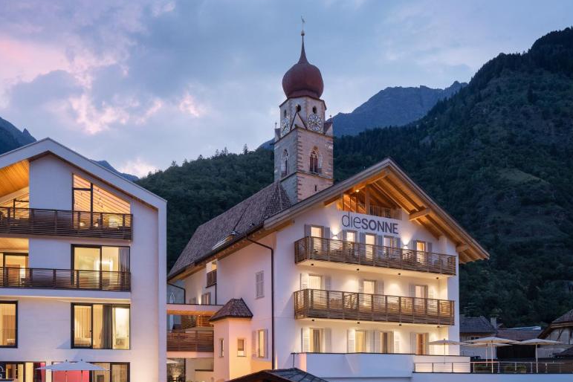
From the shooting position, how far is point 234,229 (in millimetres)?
45992

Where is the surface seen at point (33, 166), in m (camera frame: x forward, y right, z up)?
(34.09, -11.02, 1.05)

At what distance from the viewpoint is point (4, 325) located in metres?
32.5

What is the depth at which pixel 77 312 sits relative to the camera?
33.6m

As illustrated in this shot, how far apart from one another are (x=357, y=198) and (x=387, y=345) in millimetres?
7446

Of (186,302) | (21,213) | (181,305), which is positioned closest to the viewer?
(21,213)

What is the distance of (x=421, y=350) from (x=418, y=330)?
1.11 meters

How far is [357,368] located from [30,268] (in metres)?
14.5

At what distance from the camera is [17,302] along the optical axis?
32765 mm

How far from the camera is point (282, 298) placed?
117 feet

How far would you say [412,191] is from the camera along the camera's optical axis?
39738mm

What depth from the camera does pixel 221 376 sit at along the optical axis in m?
39.0

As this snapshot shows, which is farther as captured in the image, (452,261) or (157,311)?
(452,261)

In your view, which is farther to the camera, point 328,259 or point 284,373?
point 328,259

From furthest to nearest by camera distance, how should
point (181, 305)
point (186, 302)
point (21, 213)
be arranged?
point (186, 302)
point (181, 305)
point (21, 213)

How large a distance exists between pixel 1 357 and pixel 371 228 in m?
18.2

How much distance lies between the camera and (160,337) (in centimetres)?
3408

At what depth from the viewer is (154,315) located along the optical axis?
34.6m

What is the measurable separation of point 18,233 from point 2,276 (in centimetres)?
190

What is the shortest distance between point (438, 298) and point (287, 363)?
1072 cm

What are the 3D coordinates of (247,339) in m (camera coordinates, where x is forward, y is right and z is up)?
(37.95, -1.86, -7.12)

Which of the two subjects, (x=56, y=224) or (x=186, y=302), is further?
(x=186, y=302)

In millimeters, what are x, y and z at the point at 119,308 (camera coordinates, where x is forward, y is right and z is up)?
(34292, -7288, -5133)
